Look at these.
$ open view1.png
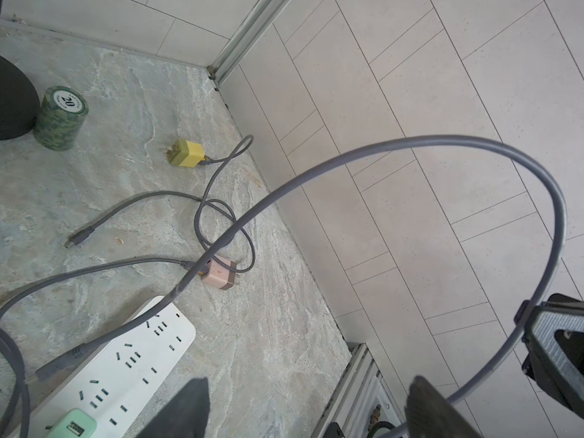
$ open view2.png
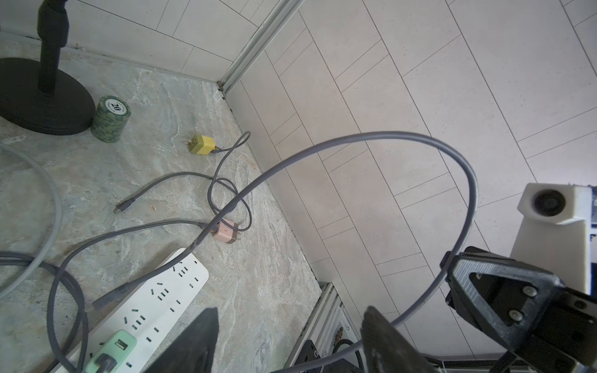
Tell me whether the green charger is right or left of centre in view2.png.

Left

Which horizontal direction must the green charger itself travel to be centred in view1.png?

Right

